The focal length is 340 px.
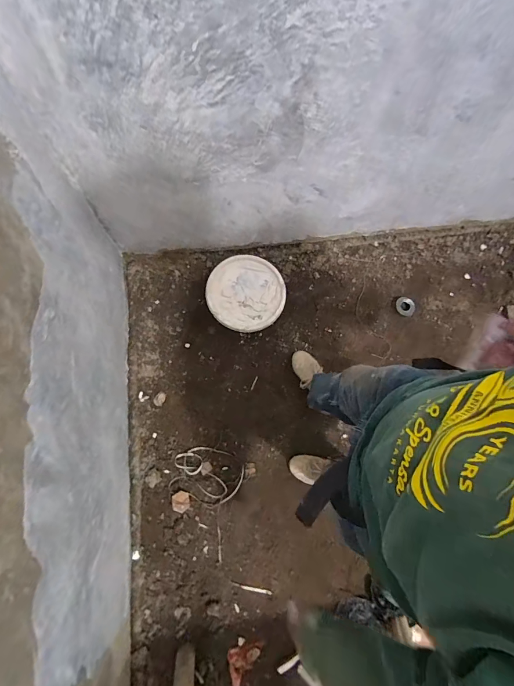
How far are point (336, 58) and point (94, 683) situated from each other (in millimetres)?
1567

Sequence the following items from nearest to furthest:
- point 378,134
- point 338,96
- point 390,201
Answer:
point 338,96 < point 378,134 < point 390,201

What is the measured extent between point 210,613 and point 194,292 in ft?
3.82

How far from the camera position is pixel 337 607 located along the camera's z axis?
1124 mm

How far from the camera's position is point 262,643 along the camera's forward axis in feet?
3.63

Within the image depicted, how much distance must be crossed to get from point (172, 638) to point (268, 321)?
3.574 ft

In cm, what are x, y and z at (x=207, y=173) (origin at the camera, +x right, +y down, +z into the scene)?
(-15.1, -51.5, 103.5)

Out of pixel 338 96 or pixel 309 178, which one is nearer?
pixel 338 96

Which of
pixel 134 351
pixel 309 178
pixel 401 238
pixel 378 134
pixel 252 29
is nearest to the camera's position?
pixel 252 29

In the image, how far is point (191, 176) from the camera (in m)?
1.04

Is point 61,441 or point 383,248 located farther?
point 383,248

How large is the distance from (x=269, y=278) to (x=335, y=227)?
35.3 cm

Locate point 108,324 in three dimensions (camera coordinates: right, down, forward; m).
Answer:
(-0.505, -0.064, 1.154)

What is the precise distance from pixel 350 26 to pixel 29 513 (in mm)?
1165

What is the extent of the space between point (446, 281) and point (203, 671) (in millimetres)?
1709

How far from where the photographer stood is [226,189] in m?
1.11

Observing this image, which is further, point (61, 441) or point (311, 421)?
point (311, 421)

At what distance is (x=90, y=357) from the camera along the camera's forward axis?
0.98 m

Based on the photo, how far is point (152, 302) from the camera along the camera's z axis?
4.742 feet

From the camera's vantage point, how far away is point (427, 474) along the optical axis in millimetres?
311

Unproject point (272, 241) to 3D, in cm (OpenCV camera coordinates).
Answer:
(6.5, -42.6, 143.0)

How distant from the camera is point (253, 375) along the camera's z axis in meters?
1.39

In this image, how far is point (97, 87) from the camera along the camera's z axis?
757 mm
